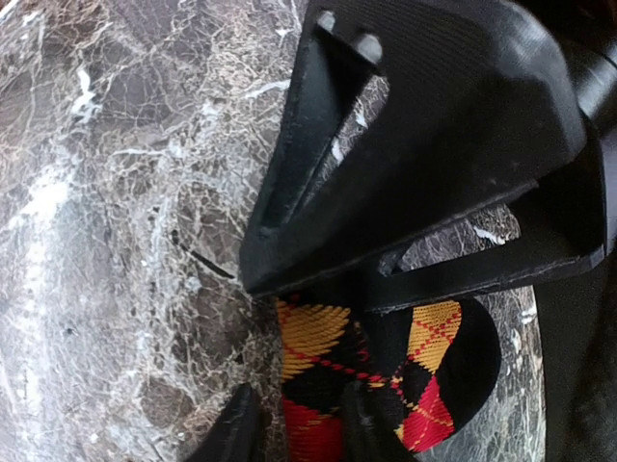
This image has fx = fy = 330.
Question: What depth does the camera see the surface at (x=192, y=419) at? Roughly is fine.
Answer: 9 centimetres

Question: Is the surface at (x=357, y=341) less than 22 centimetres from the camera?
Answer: yes

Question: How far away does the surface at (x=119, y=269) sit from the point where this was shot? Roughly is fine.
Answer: 10 centimetres

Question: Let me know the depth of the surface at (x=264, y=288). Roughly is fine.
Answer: 8 centimetres

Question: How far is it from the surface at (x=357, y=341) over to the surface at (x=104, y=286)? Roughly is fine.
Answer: 8 centimetres

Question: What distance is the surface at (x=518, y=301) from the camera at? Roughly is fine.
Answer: 19 centimetres

